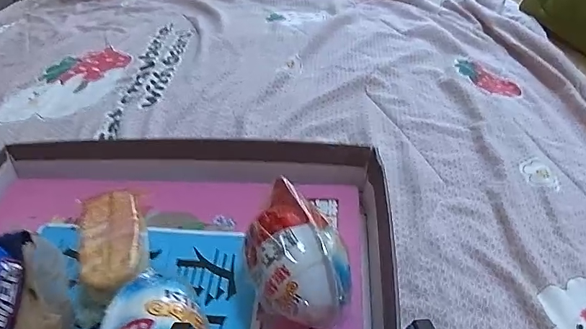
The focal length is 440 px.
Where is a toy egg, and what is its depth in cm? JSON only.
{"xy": [295, 258], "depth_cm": 19.8}
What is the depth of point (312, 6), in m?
0.561
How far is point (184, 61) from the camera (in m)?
0.444
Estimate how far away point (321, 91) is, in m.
0.395
